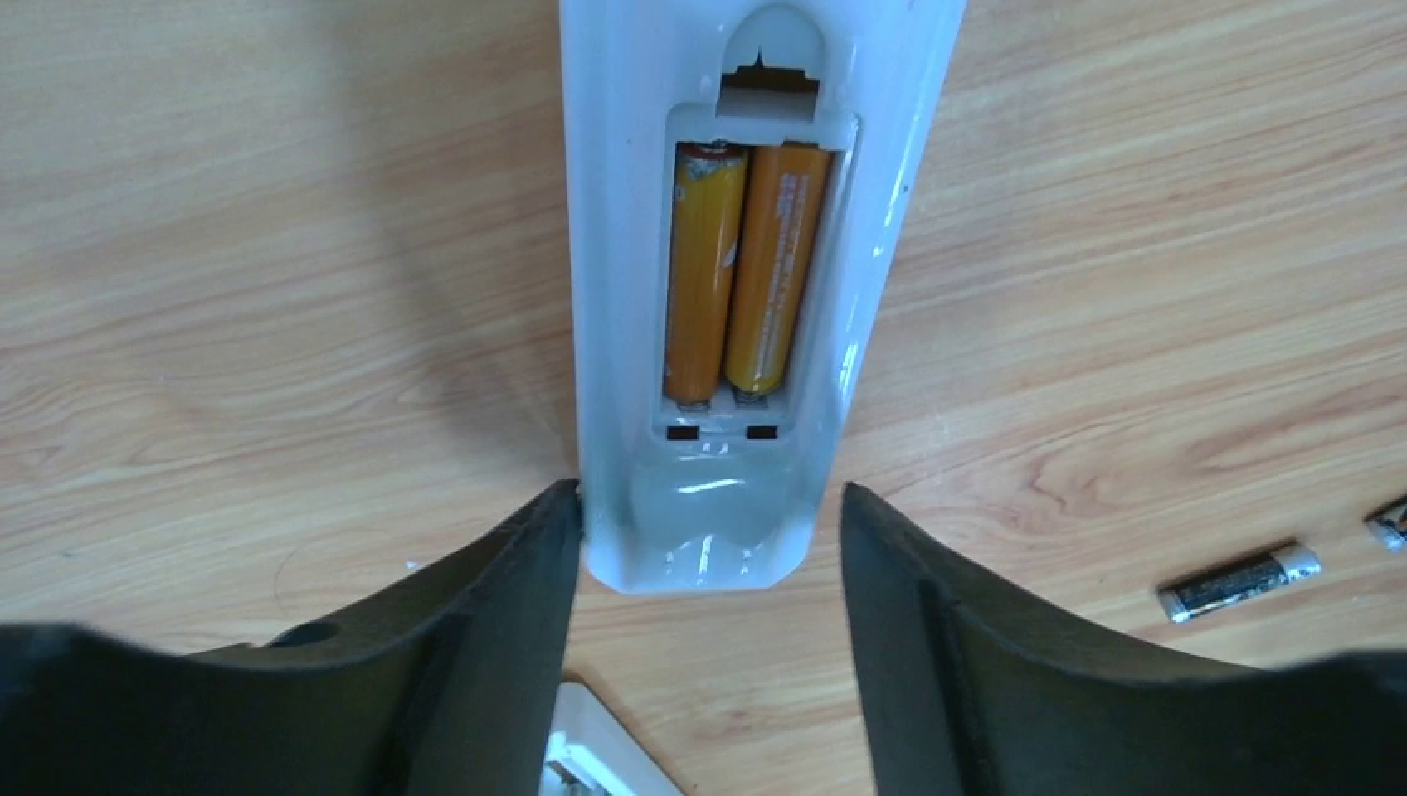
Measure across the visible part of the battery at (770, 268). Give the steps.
Physical size ≈ 1.0 cm
Edges: (738, 264), (807, 273)
Size in the image = √((807 - 738)² + (273 - 264)²) = 70 px
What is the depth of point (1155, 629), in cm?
23.8
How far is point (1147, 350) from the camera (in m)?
0.149
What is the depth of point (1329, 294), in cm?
14.5
